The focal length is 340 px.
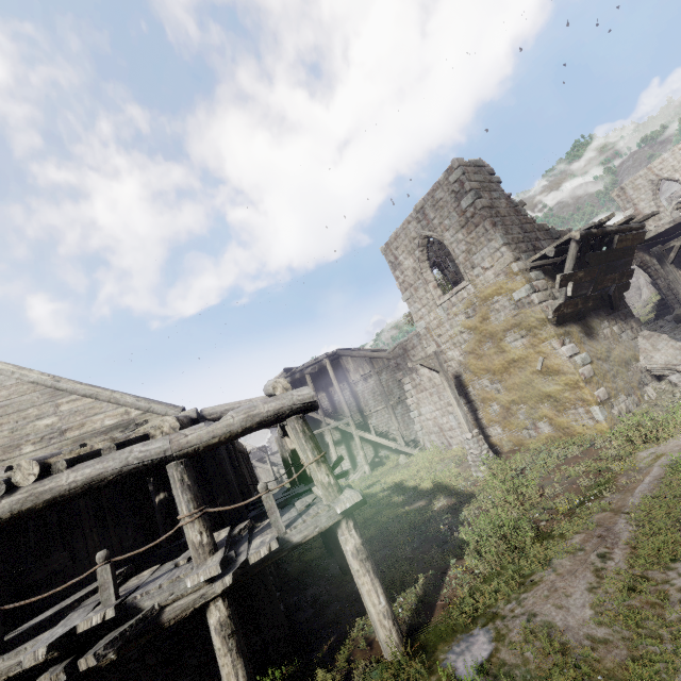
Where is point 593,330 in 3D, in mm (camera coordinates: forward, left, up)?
(12742, -9457, 378)

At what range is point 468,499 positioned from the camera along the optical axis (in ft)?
38.6

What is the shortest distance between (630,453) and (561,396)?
11.3 feet

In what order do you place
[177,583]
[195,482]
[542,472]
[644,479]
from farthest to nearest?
[542,472] > [644,479] > [195,482] > [177,583]

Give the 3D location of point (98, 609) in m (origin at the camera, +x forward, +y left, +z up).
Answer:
(5.30, 3.77, -4.18)

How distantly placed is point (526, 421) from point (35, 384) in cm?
1581

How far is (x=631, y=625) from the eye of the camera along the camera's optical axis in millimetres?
4324

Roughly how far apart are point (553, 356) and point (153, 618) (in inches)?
506

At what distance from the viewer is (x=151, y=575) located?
6.59 metres

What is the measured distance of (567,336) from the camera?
39.3 feet

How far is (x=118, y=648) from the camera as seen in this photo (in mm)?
5062

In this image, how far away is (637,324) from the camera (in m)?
14.2

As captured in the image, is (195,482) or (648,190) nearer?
(195,482)

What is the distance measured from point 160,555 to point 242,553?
117 inches

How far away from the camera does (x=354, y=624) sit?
752 cm

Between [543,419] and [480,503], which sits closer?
[480,503]

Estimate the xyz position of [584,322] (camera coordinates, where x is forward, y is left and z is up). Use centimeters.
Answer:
(1270, -911, 66)

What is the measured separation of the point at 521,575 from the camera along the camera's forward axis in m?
6.27

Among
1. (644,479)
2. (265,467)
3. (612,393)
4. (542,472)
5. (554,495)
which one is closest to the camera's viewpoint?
(644,479)

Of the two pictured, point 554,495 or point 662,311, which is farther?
point 662,311

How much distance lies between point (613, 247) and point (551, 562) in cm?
1136

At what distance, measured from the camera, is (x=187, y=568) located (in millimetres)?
5805

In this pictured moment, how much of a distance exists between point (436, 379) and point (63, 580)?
649 inches
